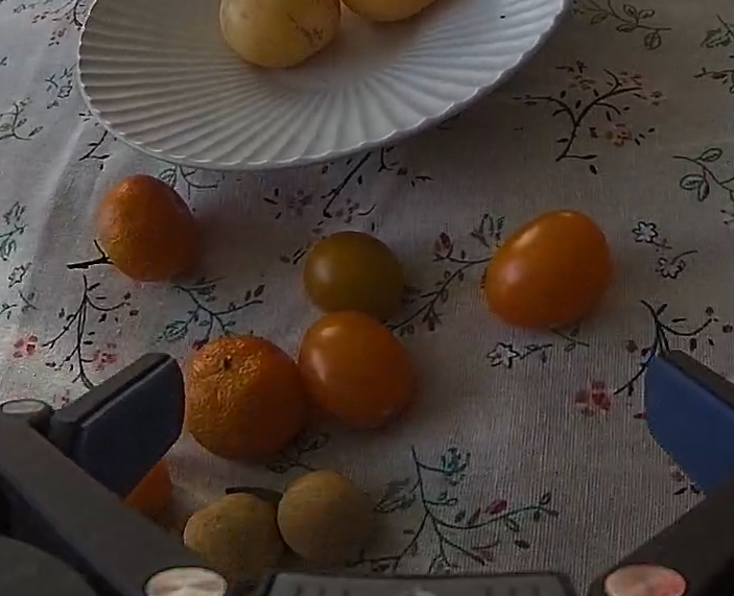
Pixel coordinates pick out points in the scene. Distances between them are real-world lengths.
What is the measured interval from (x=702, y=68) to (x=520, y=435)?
0.534ft

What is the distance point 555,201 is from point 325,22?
0.121 m

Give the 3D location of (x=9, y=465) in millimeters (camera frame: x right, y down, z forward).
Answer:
(-39, 19, 77)

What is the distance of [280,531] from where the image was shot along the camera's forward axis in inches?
7.96

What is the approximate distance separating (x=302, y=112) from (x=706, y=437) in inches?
8.19

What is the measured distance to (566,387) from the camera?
0.215 metres

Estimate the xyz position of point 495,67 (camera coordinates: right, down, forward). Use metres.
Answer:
(0.042, -0.074, 0.242)

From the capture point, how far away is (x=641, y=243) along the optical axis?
236 millimetres

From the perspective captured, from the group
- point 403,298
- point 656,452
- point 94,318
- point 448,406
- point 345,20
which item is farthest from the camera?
point 345,20

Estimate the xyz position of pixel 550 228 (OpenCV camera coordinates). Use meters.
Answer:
(0.051, -0.019, 0.212)

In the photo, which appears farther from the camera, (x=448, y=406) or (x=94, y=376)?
(x=94, y=376)

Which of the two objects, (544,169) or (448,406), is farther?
(544,169)

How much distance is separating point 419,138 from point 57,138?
16.9cm

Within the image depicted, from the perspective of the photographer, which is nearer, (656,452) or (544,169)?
(656,452)

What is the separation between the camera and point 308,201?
279mm

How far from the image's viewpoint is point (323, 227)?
0.273 m

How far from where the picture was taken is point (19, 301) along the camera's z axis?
28.0 centimetres

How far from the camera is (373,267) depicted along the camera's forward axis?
0.767 feet

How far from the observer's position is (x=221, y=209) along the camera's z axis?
283mm

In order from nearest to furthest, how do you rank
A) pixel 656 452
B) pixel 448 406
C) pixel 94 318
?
1. pixel 656 452
2. pixel 448 406
3. pixel 94 318

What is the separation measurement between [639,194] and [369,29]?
0.139 metres

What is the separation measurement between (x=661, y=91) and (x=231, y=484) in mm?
202

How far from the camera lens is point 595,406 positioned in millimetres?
210
